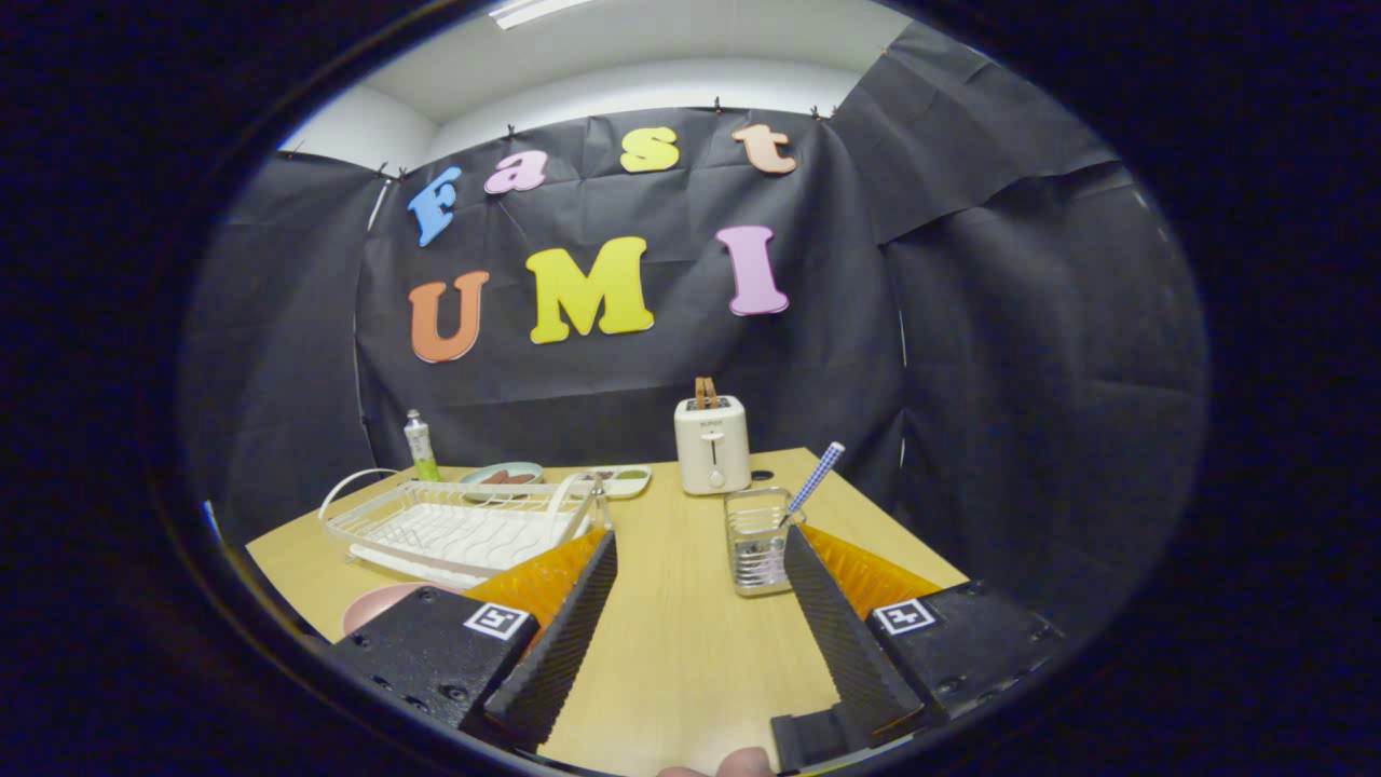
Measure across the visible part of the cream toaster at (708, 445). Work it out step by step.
True size ≈ 12.1 cm
Opposite edges: (676, 449), (747, 441)
Size in pixels = sqrt((747 - 676)^2 + (449 - 441)^2) = 71 px
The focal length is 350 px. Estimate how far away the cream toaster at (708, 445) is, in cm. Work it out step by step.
Distance = focal length * true size / size in pixels = 350 * 12.1 / 71 = 59.6 cm
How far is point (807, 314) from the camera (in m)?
0.931
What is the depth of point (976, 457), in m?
0.616
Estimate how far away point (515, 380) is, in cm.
88.2
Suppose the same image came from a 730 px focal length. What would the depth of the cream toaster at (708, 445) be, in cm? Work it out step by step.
Distance = focal length * true size / size in pixels = 730 * 12.1 / 71 = 124.4 cm
